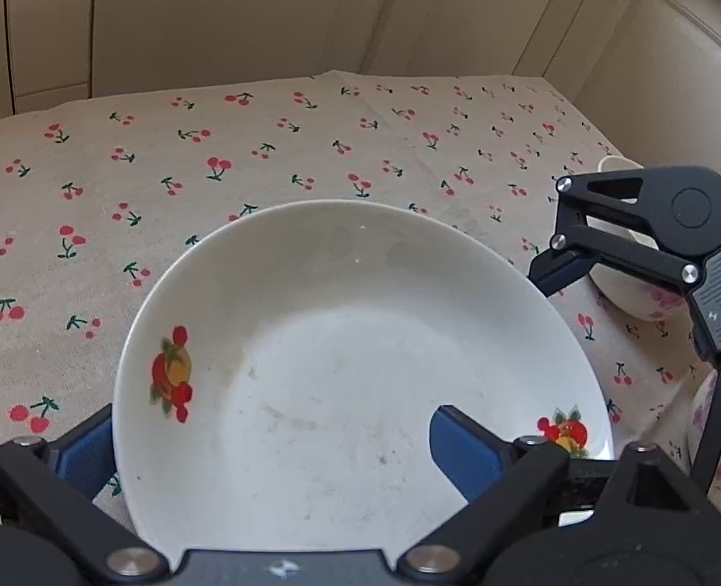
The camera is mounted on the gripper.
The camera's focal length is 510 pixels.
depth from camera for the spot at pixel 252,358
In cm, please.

18.0 cm

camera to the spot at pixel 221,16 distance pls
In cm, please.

48.0 cm

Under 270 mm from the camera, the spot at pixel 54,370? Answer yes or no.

yes

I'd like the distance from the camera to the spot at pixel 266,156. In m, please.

0.260 m

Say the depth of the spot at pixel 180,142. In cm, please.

24.5 cm

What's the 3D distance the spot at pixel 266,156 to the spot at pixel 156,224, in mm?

78 mm

